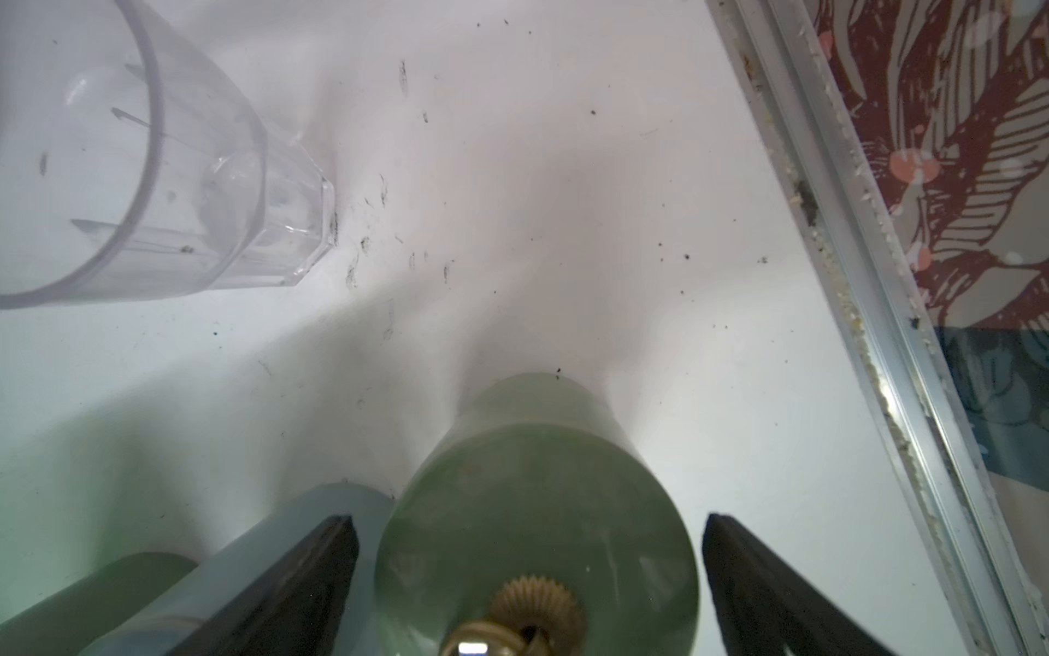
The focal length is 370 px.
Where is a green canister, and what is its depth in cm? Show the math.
Position in the image: (546, 449)
Edge pixels: (392, 514), (679, 514)
Size in the image = 679 − 392 = 287 px
True size ≈ 6.7 cm
Depth = focal length × true size ÷ size in the image = 370 × 6.7 ÷ 287 = 8.6 cm
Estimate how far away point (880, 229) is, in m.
0.207
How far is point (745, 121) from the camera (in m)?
0.165
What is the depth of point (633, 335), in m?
0.169
